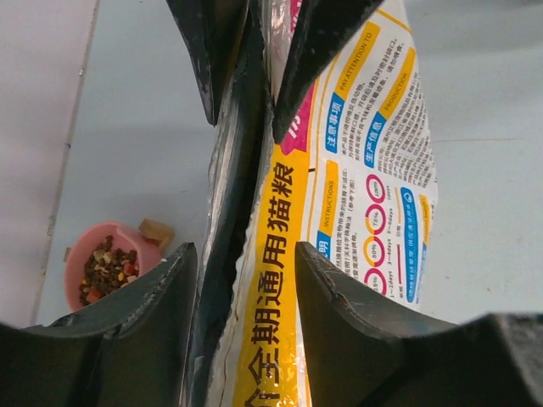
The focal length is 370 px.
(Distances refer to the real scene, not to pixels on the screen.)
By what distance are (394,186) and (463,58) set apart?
24.0 cm

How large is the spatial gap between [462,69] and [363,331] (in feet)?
1.33

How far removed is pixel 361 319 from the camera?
7.4 centimetres

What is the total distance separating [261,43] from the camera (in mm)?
130

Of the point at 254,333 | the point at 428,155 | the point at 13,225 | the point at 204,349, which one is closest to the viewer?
the point at 204,349

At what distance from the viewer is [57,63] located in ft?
1.93

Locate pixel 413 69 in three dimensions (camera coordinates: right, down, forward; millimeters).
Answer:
(83, -79, 219)

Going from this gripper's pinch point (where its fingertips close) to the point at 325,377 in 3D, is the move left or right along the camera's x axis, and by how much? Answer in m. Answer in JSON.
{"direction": "right", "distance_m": 0.025}

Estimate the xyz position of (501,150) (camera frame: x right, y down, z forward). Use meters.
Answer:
(0.218, -0.051, 0.360)

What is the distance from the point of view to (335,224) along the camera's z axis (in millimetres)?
204

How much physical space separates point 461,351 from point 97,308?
7.1 cm

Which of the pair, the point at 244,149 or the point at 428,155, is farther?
the point at 428,155

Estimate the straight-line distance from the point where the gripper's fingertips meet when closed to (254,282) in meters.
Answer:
0.03

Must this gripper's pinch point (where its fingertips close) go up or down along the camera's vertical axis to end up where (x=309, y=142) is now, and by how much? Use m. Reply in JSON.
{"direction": "up", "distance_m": 0.052}

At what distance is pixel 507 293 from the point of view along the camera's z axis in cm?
33.2

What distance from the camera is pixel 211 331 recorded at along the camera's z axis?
0.13 m

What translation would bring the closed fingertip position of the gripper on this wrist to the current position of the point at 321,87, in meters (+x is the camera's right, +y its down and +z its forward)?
(0.038, -0.083, 0.054)

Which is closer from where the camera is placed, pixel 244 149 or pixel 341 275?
pixel 341 275

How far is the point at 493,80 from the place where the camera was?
0.38m

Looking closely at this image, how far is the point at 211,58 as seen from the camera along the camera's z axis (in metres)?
0.11

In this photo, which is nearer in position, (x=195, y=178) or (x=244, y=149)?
(x=244, y=149)

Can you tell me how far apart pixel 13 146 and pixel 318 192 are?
0.53 meters

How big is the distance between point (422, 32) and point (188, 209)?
34.3 cm

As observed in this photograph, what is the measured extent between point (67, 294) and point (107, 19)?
0.48 meters

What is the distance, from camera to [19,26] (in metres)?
0.53

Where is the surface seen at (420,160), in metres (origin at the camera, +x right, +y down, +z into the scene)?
(0.098, -0.028, 0.248)

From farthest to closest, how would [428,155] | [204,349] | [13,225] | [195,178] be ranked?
1. [13,225]
2. [195,178]
3. [428,155]
4. [204,349]
